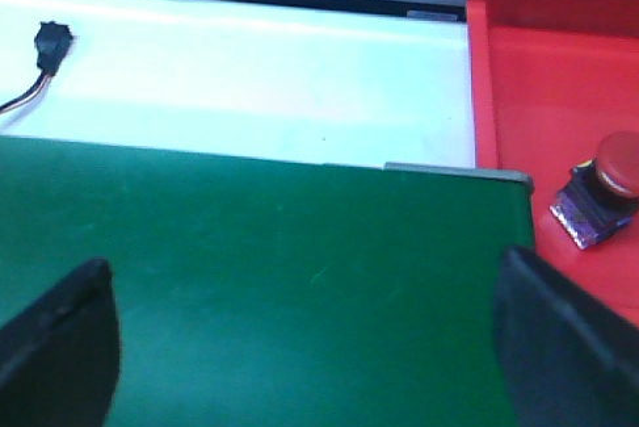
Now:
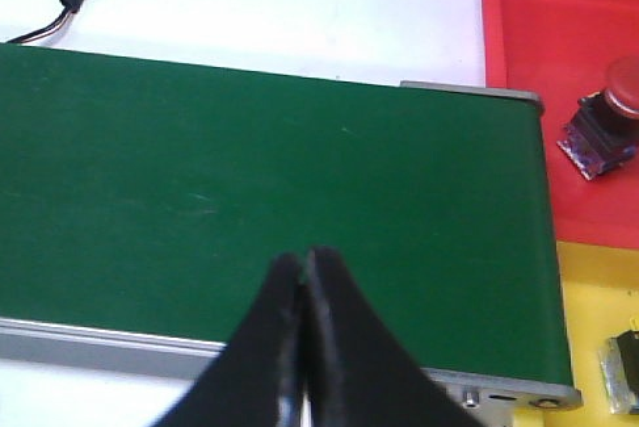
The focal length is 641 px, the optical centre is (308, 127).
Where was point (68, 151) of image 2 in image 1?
[41, 256]
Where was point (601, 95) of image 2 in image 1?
[593, 168]
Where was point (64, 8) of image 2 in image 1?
[41, 72]
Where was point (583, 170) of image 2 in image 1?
[576, 237]
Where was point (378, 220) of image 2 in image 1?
[364, 324]
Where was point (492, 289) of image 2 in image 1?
[483, 401]
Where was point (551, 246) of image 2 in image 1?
hidden
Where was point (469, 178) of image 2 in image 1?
[457, 273]
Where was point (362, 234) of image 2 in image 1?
[347, 341]
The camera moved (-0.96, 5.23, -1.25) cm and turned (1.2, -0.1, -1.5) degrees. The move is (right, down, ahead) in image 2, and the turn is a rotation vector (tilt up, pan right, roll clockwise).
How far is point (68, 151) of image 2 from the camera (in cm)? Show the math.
In image 1: (41, 256)
Lens distortion: small
Without the rotation = (41, 256) rotated by (-1.2, 0.1, 1.5) degrees = (38, 263)
Shift in y = 263 - 151 = 112 px
Pixels from centre = 263 - 127 = 136 px
Depth = (focal length * move down - pixels from centre * move ahead) / shift = (641 * 5.23 - 136 * (-1.25)) / 112 = (3352.43 - (-170)) / 112 = 3522.43 / 112 = 31.5 cm
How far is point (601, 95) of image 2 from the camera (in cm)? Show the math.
In image 1: (593, 168)
Lens distortion: small
Without the rotation = (593, 168) rotated by (-1.2, 0.1, 1.5) degrees = (593, 189)
Shift in y = 189 - 95 = 94 px
Pixels from centre = 189 - 127 = 62 px
Depth = (focal length * move down - pixels from centre * move ahead) / shift = (641 * 5.23 - 62 * (-1.25)) / 94 = (3352.43 - (-77.5)) / 94 = 3429.93 / 94 = 36.5 cm
